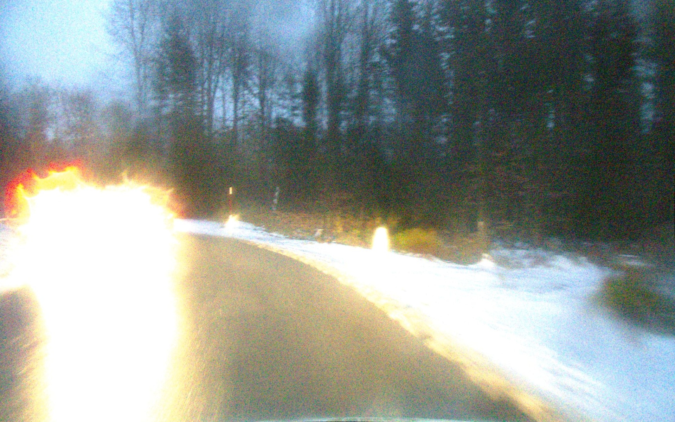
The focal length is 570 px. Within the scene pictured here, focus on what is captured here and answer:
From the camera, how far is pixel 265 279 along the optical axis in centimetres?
1207

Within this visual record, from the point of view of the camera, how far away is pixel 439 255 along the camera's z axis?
19.3 meters

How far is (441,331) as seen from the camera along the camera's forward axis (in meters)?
6.93

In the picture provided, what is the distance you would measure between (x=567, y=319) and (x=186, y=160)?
37.9 meters

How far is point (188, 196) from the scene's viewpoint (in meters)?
43.2

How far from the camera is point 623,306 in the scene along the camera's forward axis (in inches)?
407

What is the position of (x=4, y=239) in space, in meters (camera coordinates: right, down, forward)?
(-6.35, 0.57, 10.65)

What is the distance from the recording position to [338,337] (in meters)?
6.82

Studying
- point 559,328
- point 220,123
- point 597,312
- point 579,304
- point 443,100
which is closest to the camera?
point 559,328

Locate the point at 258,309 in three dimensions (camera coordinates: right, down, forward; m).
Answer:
(-1.27, 1.47, 8.58)

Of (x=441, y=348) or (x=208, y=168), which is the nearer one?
(x=441, y=348)

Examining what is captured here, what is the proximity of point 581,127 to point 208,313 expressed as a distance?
1110 inches

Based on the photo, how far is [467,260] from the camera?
1889cm

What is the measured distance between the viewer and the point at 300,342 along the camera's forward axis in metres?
6.79

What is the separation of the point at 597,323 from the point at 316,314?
192 inches

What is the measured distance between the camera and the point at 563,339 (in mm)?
8251

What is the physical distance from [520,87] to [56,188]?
139 ft

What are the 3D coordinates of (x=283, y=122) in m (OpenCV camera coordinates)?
(-6.20, -8.42, 58.81)

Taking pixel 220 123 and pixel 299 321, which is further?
pixel 220 123

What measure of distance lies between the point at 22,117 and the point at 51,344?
5582 millimetres

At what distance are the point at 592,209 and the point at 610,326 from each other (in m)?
25.7

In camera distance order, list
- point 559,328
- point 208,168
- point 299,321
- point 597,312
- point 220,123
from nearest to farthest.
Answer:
point 299,321 → point 559,328 → point 597,312 → point 208,168 → point 220,123
